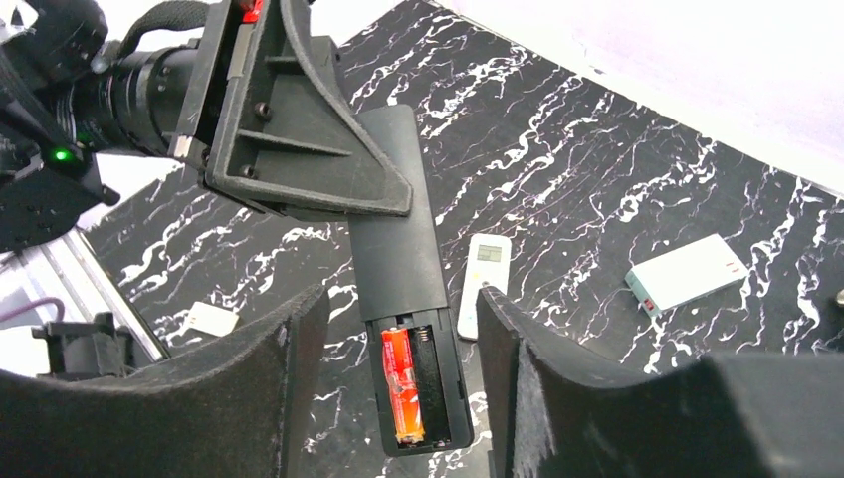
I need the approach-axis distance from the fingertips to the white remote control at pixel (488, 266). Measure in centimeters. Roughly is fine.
The white remote control at pixel (488, 266): 22 cm.
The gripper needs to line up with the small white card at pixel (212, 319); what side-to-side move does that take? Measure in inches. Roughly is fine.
Close to 10 in left.
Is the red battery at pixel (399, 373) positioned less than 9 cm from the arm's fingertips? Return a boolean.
True
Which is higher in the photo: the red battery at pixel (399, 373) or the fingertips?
The fingertips are higher in the photo.
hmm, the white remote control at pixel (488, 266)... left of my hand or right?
From what I can see, right.
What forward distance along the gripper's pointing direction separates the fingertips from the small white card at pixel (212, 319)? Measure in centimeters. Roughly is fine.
Around 18 cm to go.
